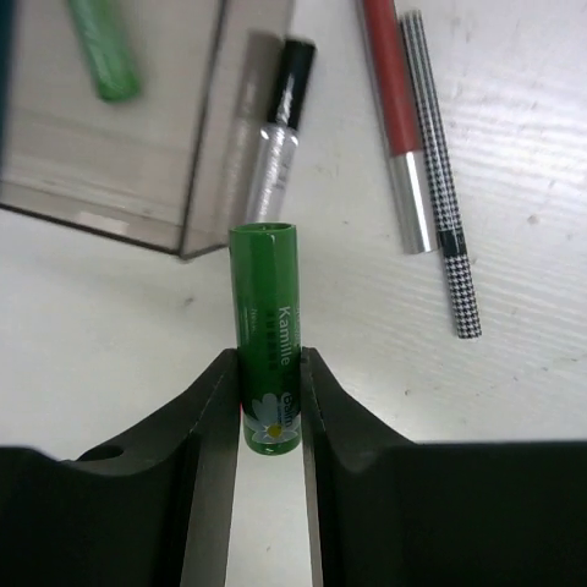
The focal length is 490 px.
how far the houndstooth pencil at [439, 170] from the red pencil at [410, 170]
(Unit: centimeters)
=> ~1.2 cm
